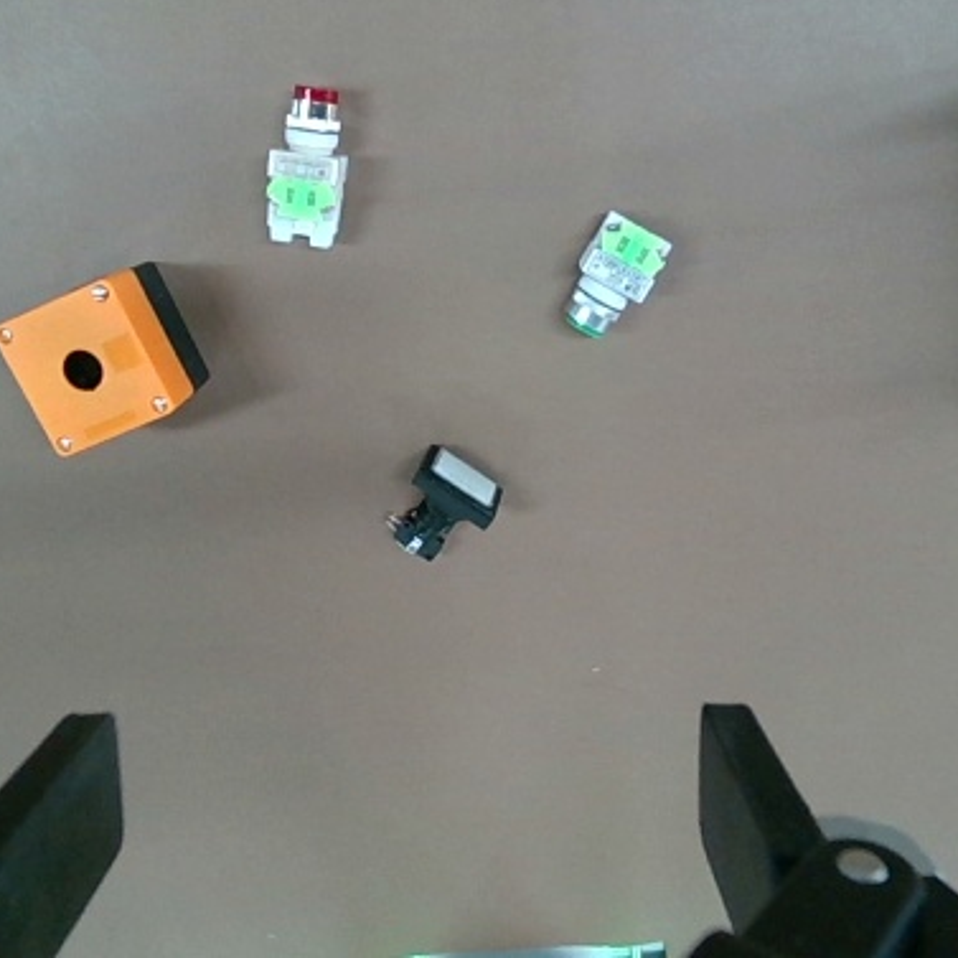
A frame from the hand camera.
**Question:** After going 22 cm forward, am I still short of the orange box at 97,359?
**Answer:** yep

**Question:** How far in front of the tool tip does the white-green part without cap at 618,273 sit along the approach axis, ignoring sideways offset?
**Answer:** 36.3 cm

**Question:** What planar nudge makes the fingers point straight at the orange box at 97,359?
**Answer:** left by 18.9 cm, up by 3.1 cm

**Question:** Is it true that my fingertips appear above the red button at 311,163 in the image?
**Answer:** nope

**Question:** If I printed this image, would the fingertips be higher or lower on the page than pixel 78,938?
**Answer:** higher

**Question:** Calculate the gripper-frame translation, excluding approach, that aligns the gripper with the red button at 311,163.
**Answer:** left by 7.7 cm, up by 13.3 cm

